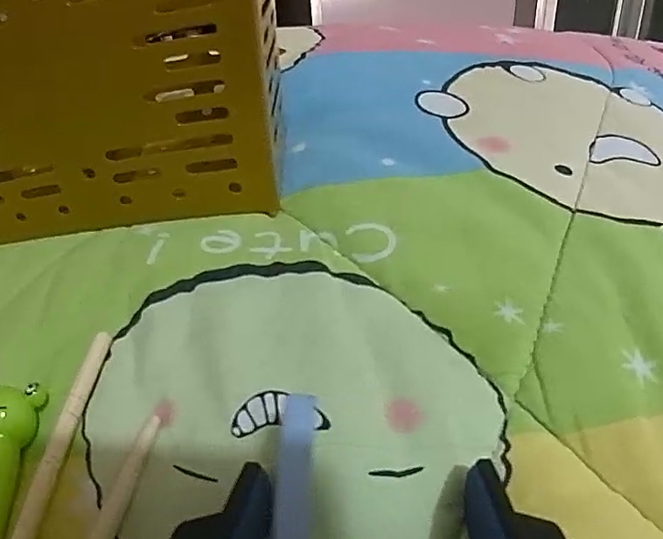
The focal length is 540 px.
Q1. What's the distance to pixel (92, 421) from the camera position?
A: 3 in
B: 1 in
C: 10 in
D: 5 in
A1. D: 5 in

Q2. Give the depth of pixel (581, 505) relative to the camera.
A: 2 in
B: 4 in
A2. B: 4 in

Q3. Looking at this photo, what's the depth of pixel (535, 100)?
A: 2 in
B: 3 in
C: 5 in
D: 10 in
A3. D: 10 in

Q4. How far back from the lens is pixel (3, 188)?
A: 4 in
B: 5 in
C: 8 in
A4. C: 8 in

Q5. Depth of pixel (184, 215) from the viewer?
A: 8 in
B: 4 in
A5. A: 8 in

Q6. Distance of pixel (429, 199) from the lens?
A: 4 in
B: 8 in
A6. B: 8 in

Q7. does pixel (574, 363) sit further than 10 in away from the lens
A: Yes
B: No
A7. B: No

